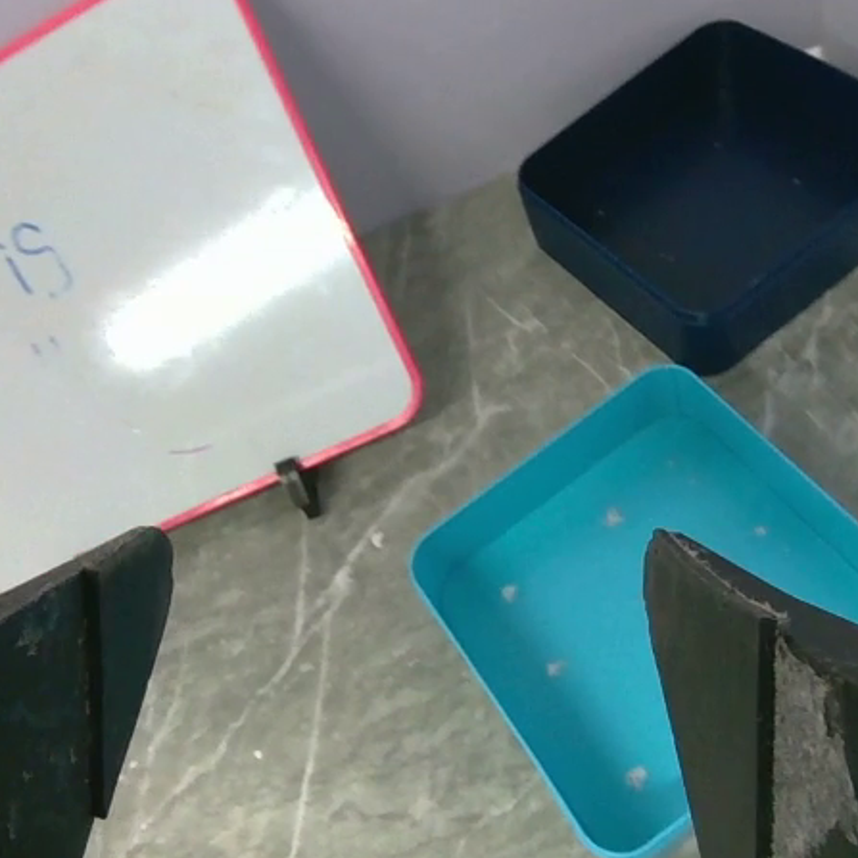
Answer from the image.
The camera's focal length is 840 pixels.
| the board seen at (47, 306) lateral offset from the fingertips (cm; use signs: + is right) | -24 |
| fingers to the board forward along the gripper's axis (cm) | 32 |
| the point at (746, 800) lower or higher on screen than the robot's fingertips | lower |
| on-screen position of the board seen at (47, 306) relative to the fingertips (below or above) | above |
